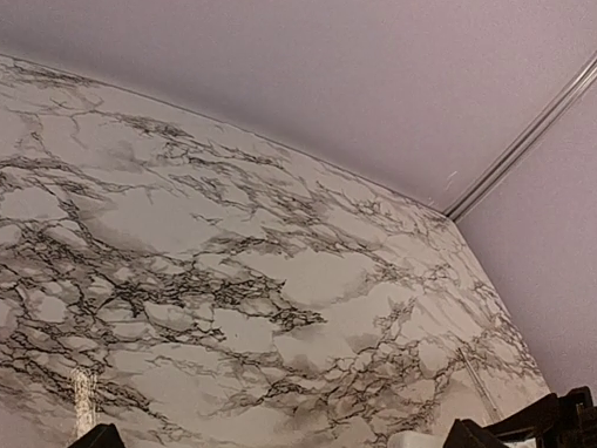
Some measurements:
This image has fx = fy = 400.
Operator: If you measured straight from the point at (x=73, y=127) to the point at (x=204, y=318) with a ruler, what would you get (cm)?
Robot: I get 24.7 cm.
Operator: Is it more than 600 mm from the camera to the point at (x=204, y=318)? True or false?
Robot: False.
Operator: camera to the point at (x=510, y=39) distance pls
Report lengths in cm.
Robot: Somewhere near 62.1 cm.
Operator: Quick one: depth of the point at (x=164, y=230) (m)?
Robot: That's 0.343 m.
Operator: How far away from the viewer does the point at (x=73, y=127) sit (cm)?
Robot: I'd estimate 36.1 cm.
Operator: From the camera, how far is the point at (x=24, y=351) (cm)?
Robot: About 19.5 cm.
